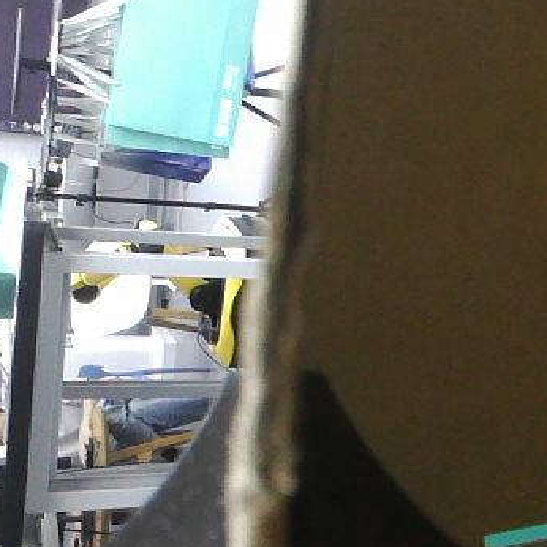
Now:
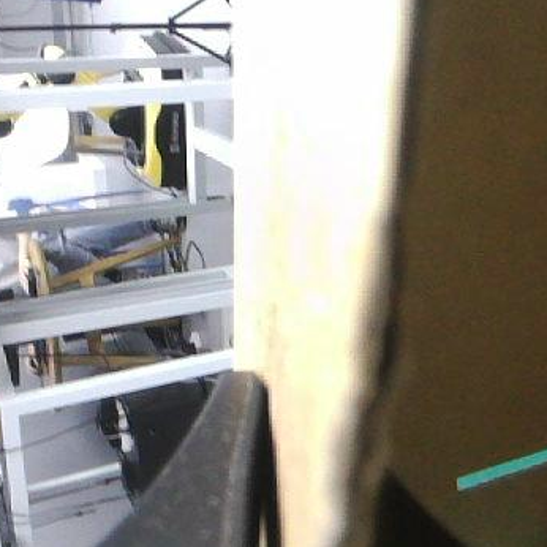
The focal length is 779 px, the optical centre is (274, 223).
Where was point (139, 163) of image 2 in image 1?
[212, 340]
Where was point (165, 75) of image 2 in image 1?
[248, 254]
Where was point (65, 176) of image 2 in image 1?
[137, 347]
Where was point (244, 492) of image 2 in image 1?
on the gripper
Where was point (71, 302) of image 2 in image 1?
[128, 476]
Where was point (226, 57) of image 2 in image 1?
hidden
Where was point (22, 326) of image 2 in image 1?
[79, 494]
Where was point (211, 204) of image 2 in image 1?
hidden
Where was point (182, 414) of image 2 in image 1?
out of view
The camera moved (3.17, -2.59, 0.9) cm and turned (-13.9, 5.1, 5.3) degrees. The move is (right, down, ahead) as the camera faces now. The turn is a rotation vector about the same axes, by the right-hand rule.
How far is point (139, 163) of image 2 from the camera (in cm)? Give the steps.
In image 1: (212, 340)
Lens distortion: small
With the camera's turn undone = (212, 340) rotated by (13.9, -5.1, -5.3) degrees = (144, 159)
Disparity in x = 144 - 139 = 5 px, too small to triangulate
Depth ~ 374.3 cm
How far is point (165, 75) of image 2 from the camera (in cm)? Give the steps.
In image 1: (248, 254)
Lens distortion: small
With the camera's turn undone = (248, 254) rotated by (13.9, -5.1, -5.3) degrees = (171, 68)
Disparity in y = 68 - 75 = -7 px, too small to triangulate
Depth ~ 313.9 cm
